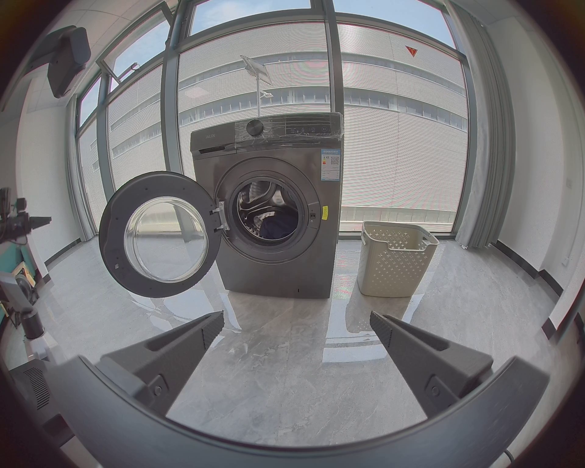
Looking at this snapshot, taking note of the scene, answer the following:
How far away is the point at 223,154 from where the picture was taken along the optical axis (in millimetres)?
529

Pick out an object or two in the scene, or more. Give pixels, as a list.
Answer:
- white wall (548, 153)

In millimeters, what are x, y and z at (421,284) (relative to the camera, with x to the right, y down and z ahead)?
(818, 324, 805)

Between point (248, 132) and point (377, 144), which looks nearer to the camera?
point (248, 132)

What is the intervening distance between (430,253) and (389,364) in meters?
0.523

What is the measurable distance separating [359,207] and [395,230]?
548mm

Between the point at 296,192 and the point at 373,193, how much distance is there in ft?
3.261

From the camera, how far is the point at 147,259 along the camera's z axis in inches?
16.06

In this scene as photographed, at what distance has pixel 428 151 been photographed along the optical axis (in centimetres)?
102.3

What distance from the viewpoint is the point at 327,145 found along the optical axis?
484 mm

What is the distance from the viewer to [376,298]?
0.766m

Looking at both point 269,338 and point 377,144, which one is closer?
point 269,338

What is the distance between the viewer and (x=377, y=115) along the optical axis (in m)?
0.951

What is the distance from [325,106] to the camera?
101.0cm

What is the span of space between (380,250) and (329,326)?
412mm

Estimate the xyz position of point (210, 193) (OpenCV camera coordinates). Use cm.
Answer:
(-34.3, -16.9, 60.8)

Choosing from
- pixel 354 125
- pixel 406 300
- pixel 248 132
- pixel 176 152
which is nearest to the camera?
pixel 248 132

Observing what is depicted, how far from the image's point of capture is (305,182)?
55.1 cm
